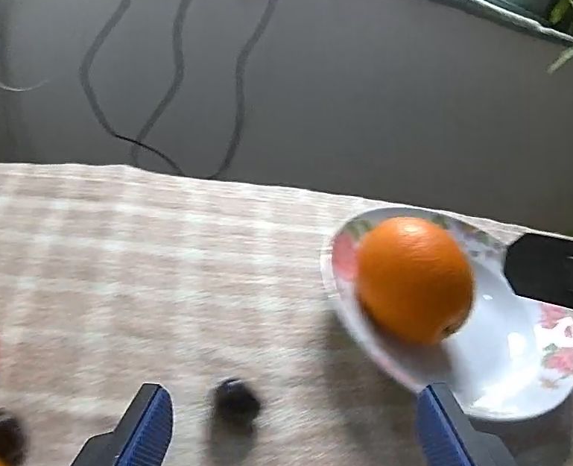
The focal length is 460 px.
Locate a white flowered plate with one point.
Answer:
(506, 380)

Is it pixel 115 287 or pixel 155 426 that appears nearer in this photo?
pixel 155 426

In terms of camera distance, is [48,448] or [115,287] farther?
[115,287]

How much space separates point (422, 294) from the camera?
22.4 centimetres

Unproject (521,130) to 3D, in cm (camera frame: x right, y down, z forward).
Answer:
(39.4, -17.9, 68.9)

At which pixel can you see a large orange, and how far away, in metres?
(414, 276), 0.226 metres

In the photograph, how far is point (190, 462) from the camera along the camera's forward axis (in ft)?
0.590

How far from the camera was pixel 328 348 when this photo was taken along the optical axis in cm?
25.2

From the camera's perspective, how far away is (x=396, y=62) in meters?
0.601

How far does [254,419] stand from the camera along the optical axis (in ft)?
0.674

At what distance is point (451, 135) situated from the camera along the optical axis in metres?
0.683

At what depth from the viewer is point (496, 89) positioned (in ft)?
2.092

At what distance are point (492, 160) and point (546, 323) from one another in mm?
513

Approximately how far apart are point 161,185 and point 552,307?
0.303m

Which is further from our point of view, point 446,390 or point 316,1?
point 316,1

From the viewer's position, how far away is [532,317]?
283 millimetres

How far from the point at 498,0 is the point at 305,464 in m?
0.713

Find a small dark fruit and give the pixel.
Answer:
(237,402)

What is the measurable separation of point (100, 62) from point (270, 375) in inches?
18.85

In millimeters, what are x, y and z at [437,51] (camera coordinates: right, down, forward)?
(213, -263, 596)
